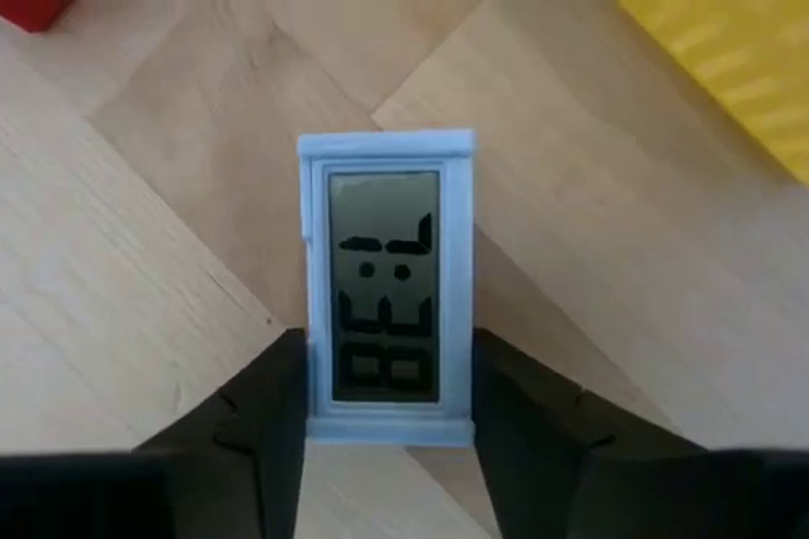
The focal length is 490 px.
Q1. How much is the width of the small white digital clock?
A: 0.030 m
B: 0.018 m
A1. A

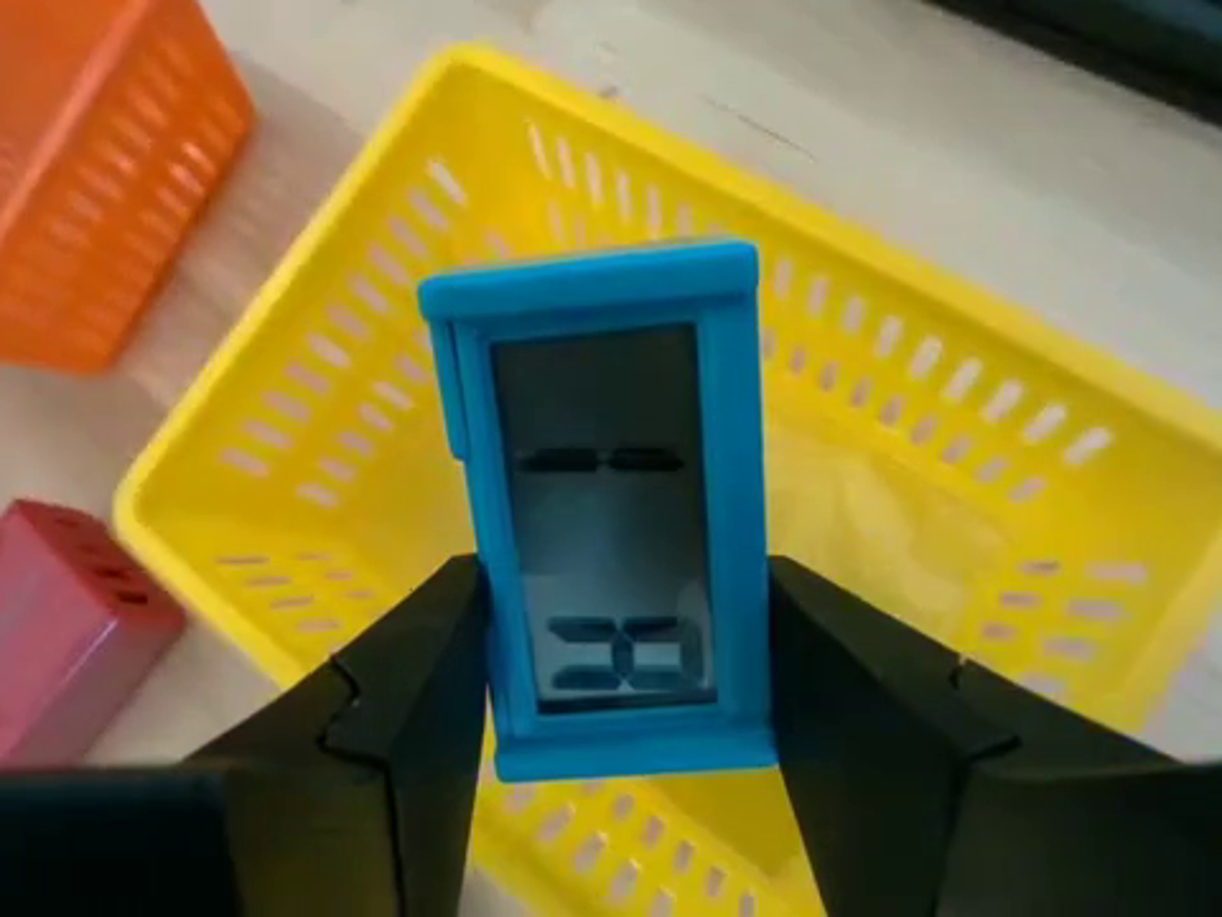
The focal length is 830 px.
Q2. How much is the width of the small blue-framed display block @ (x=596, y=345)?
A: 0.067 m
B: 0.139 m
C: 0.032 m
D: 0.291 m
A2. C

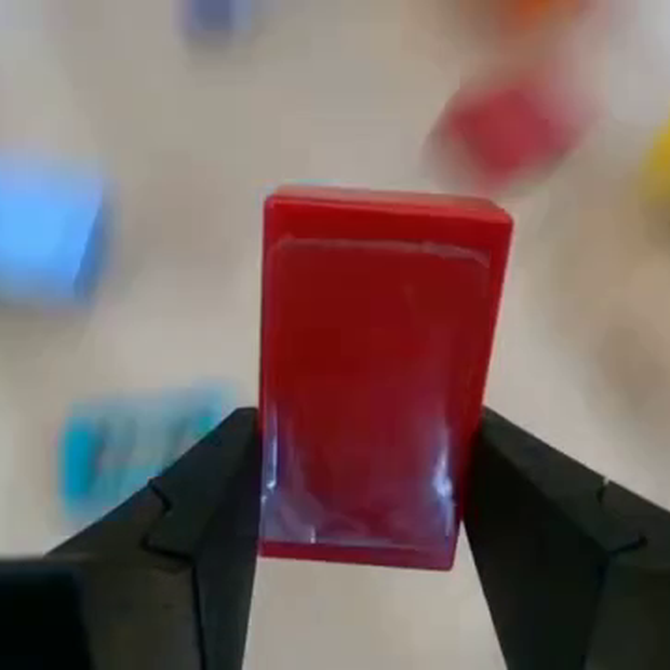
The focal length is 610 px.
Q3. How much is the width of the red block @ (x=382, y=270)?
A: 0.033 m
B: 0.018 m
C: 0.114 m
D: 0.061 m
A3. A

